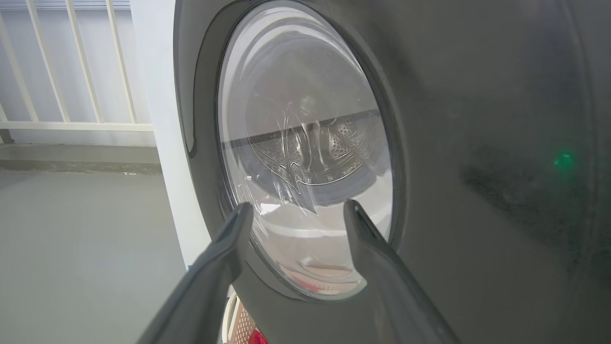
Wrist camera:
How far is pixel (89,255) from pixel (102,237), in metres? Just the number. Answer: 0.083
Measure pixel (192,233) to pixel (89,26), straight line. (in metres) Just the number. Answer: 1.173
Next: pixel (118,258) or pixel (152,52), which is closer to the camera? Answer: pixel (152,52)
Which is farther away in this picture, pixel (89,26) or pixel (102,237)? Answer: pixel (89,26)
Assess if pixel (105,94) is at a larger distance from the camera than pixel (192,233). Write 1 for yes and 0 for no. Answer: 1
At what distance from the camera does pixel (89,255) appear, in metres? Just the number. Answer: 0.707
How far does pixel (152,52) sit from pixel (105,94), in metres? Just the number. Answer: 1.133
